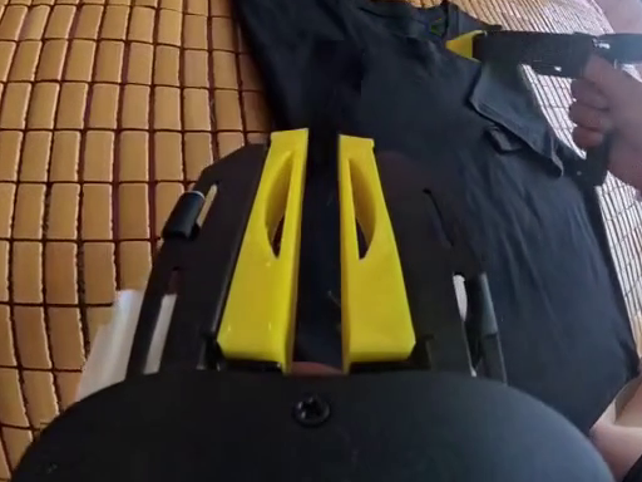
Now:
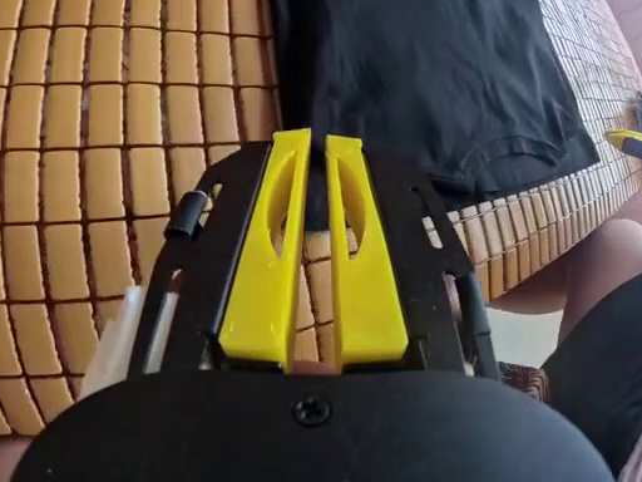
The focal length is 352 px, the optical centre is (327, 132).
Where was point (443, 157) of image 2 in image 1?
hidden
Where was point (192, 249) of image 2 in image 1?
on the gripper
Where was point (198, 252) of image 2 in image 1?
on the gripper
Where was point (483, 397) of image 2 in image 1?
on the gripper
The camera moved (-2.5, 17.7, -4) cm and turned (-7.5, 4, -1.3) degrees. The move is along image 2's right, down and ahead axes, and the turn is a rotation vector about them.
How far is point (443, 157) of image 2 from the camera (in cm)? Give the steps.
Same point in image 1: hidden, so can't triangulate
Estimated depth ≈ 27.4 cm
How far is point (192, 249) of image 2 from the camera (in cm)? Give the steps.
Same point in image 1: it moves with the camera, so can't triangulate
Estimated depth ≈ 7.7 cm
